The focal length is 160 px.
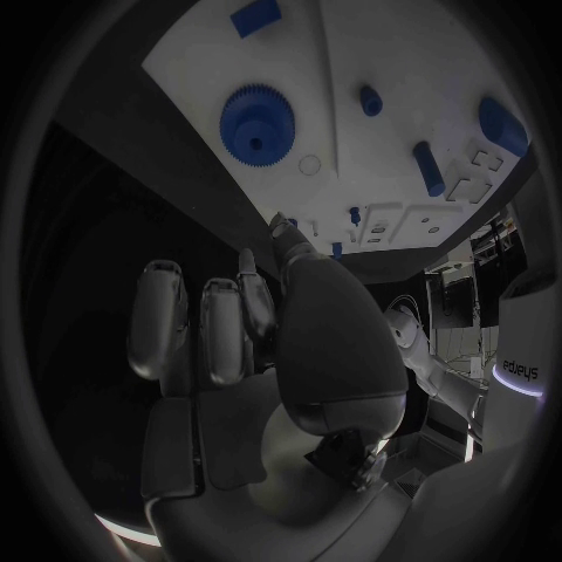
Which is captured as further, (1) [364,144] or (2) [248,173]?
(2) [248,173]

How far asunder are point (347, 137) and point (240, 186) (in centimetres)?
12.7

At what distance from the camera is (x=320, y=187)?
0.574 feet

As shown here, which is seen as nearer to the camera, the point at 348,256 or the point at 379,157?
the point at 379,157

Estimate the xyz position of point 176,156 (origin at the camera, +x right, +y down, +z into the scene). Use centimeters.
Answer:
(-10.9, -10.7, 12.8)

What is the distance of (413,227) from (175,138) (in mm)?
358

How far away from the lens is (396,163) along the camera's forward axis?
4.27 inches

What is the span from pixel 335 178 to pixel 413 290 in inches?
63.97

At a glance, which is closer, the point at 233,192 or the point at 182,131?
the point at 182,131

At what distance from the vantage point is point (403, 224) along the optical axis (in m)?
0.205

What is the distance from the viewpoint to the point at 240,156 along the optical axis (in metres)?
0.118

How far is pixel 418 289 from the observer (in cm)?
116.9

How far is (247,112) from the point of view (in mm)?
88

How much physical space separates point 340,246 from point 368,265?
0.197 m

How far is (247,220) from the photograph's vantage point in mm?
249

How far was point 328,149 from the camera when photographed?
12.6 cm

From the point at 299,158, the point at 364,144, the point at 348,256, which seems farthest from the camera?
the point at 348,256

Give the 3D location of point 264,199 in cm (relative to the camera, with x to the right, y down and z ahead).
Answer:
(-1.8, -8.6, 19.8)

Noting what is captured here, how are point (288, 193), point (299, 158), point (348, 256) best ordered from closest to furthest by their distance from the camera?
point (299, 158) → point (288, 193) → point (348, 256)

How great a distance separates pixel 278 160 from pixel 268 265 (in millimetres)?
331

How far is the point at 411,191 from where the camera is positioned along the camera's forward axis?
150 mm

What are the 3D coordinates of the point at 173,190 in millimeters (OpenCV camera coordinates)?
(-141, -99, 173)

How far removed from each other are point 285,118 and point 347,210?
0.496ft
